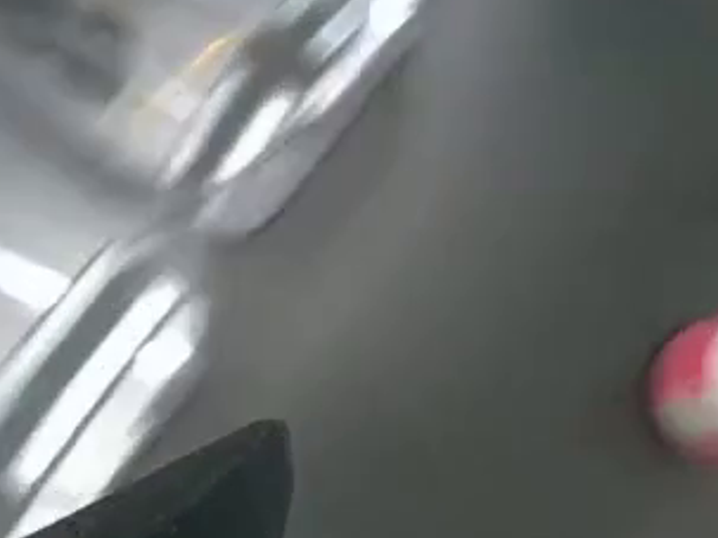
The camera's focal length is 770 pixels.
quick q: pixel (328, 114) under 22cm from the cam?
no
Quick one: depth of pixel (95, 212), in centimetres?
Pixel (95, 212) sits about 32.0cm away.
Depth reading at pixel (413, 205), in centimetres?
Roughly 32.8cm.
Depth reading at pixel (494, 510), in centimetres?
I'd estimate 30.6cm.
